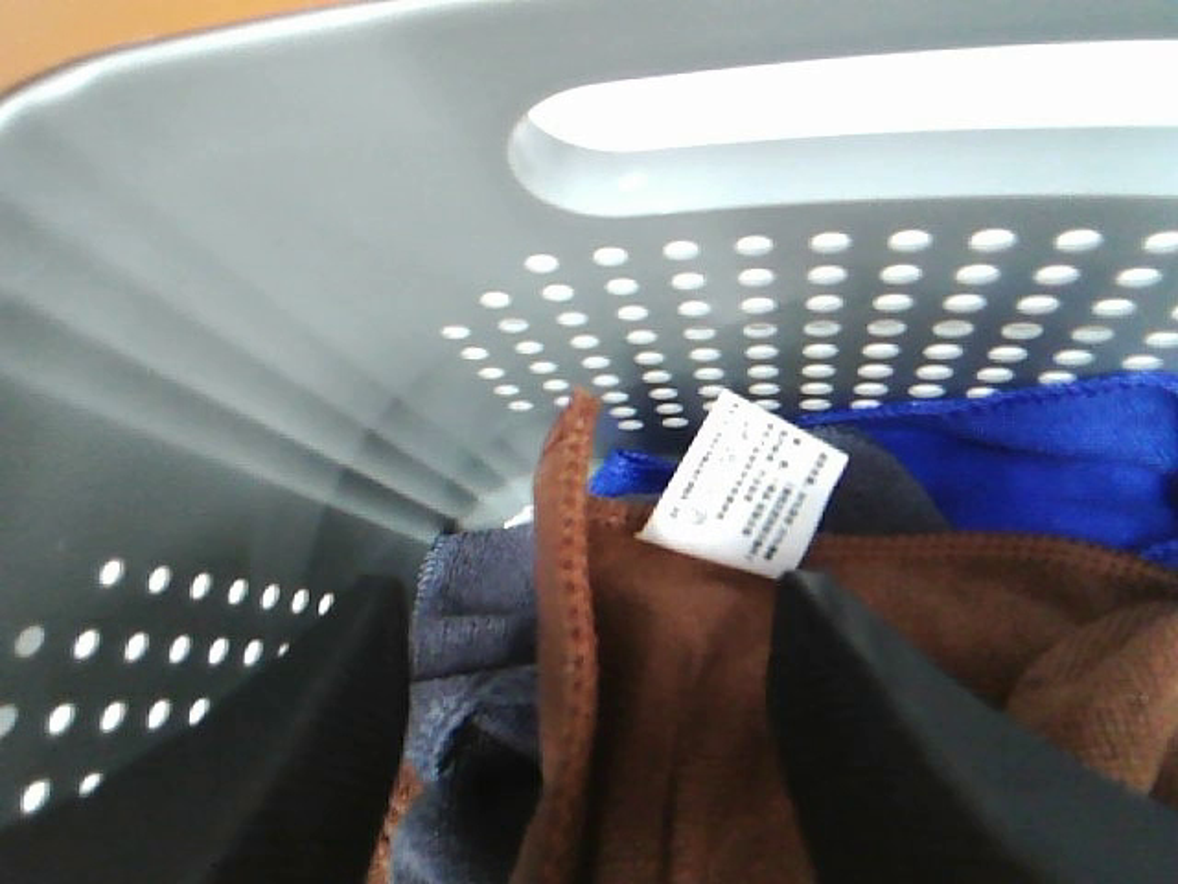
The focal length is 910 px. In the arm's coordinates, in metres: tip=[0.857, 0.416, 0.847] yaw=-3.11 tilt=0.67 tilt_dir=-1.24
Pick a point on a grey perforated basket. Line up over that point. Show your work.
Grey perforated basket: pixel (278, 279)
Going straight down, the gripper lands at: (594, 641)
Offset right in the image ≈ -0.042 m
Offset up in the image ≈ 0.049 m
Image right, in the arm's axes = (cos(yaw), sin(yaw)) = (cos(-3.11), sin(-3.11)) = (-1.000, -0.032)
Image up, in the arm's axes = (-sin(yaw), cos(yaw)) = (0.032, -1.000)
Move = offset right · image right + offset up · image up = -0.042 · (-1.000, -0.032) + 0.049 · (0.032, -1.000) = (0.044, -0.048) m
Goal = tip + move = (0.857, 0.416) + (0.044, -0.048) = (0.901, 0.368) m
Distance to move = √(0.044² + (-0.048)²) = 0.065 m
Already lined up (within 0.02 m)? 0.065 ≥ 0.02, so no
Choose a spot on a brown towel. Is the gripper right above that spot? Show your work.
Brown towel: pixel (681, 700)
Going straight down, the gripper lands at: (594, 641)
Offset right in the image ≈ 0.010 m
Offset up in the image ≈ -0.008 m
Image right, in the arm's axes = (cos(yaw), sin(yaw)) = (cos(-3.11), sin(-3.11)) = (-1.000, -0.032)
Image up, in the arm's axes = (-sin(yaw), cos(yaw)) = (0.032, -1.000)
Move = offset right · image right + offset up · image up = 0.010 · (-1.000, -0.032) + (-0.008) · (0.032, -1.000) = (-0.010, 0.008) m
Goal = tip + move = (0.857, 0.416) + (-0.010, 0.008) = (0.847, 0.424) m
Distance to move = √((-0.010)² + 0.008²) = 0.013 m
Lined up (within 0.02 m)? 0.013 < 0.02, so yes
